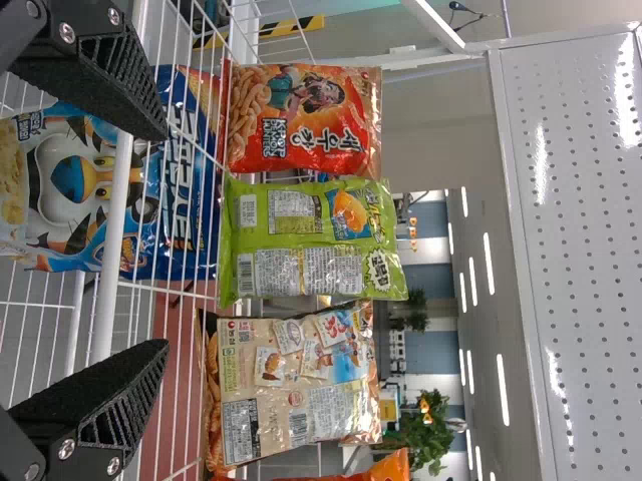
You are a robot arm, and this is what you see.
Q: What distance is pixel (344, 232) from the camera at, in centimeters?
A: Maybe 48.3 cm.
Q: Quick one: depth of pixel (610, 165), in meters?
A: The depth is 0.463 m.
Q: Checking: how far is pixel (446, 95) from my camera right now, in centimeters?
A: The depth is 168.8 cm.
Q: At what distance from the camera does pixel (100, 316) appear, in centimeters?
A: Its depth is about 28.2 cm.
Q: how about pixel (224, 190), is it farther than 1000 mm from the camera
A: no
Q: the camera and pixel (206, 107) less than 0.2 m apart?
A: no
